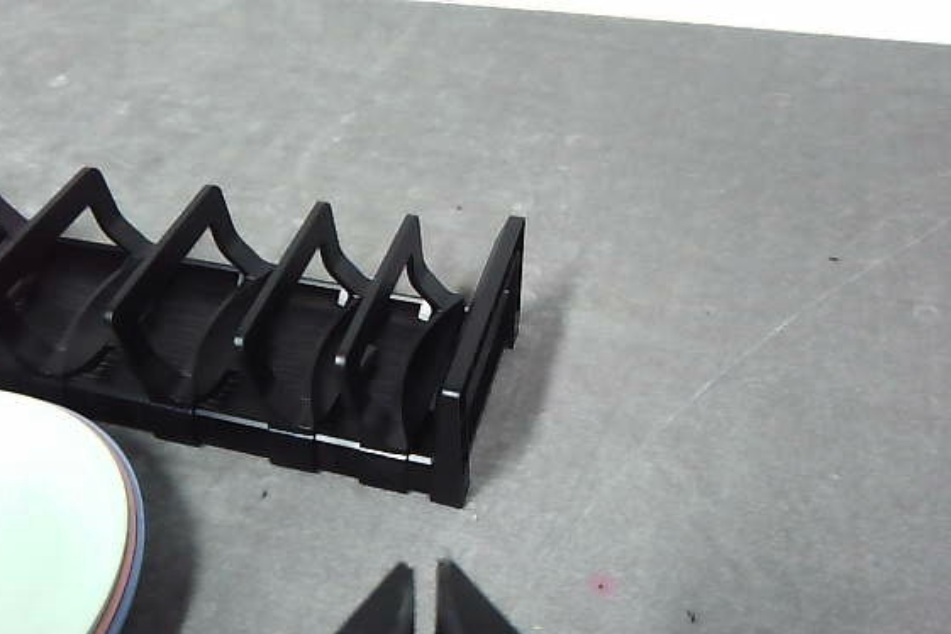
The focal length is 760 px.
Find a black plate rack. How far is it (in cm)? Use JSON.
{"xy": [343, 373], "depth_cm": 31.3}
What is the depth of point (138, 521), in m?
0.313
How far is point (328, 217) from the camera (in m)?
0.385
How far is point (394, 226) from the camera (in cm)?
48.9
